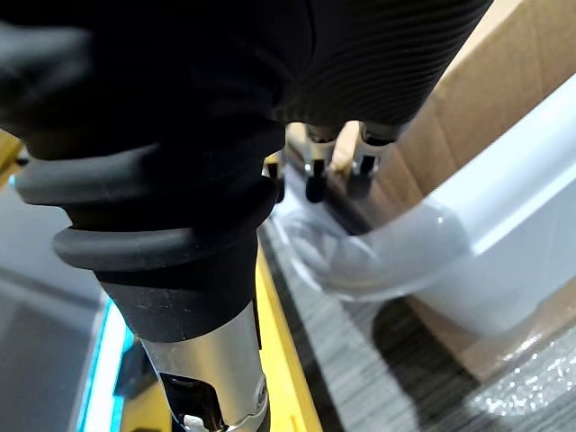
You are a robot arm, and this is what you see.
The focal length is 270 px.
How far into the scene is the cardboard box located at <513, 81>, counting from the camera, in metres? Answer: Estimated at 0.133 metres.
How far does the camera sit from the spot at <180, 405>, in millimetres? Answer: Depth: 81 millimetres.
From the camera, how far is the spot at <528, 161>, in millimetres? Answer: I'd estimate 84 millimetres.
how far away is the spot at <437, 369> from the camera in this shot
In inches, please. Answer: Depth: 17.8 inches.
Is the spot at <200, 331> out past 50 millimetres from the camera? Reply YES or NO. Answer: YES
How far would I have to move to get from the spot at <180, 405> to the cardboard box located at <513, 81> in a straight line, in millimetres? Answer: roughly 200 millimetres
